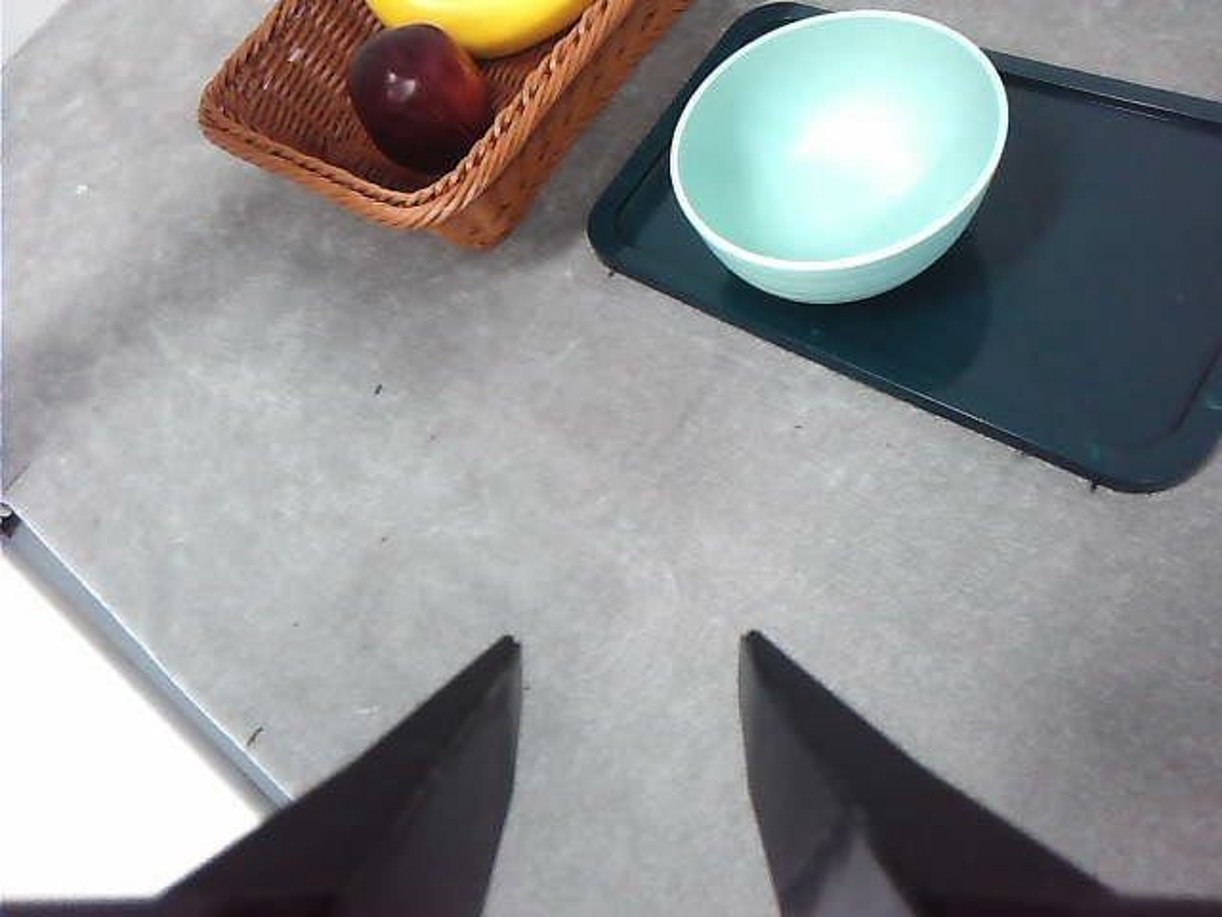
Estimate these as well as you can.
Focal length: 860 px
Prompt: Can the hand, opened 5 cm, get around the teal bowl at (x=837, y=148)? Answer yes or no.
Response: No.

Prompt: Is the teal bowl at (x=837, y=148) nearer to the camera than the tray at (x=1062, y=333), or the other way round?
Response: The tray.

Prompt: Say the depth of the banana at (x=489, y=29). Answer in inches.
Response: 17.0 in.

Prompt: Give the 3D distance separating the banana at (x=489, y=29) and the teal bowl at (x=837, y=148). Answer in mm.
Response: 188 mm.

